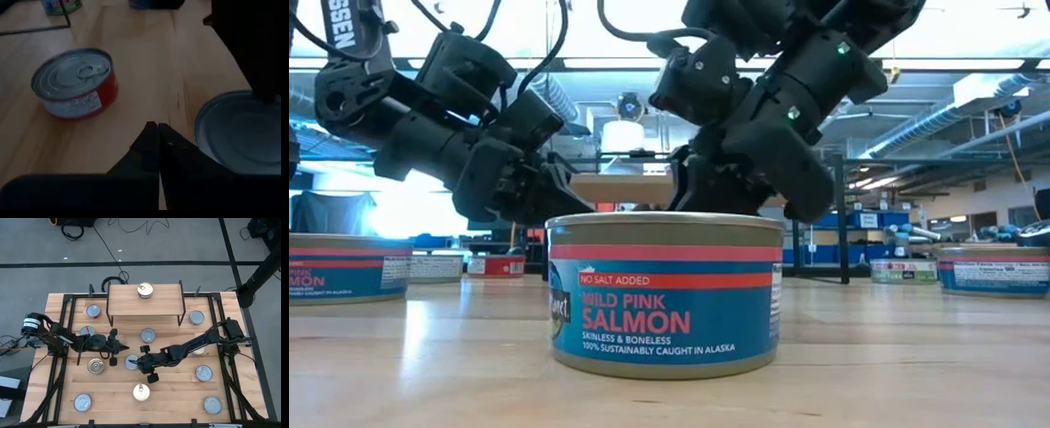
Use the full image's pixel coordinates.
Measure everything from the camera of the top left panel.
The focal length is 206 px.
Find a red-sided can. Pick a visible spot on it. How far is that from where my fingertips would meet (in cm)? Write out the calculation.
Where the fingertips would meet: at (161, 134), depth ≈ 11.0 cm
Red-sided can: at (75, 83), depth ≈ 20.2 cm
Forward = object depth - fingertip depth = 20.2 - 11.0 = 9.2 cm
Right of the fingertips ≈ -7.6 cm
Down from the fingertips ≈ -3.4 cm
Distance = sqrt(forward^2 + right^2 + down^2) = sqrt(9.2^2 + (-7.6)^2 + (-3.4)^2) = 12.4 cm
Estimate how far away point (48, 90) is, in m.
0.197
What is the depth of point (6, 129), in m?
0.207
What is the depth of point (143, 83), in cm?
23.5
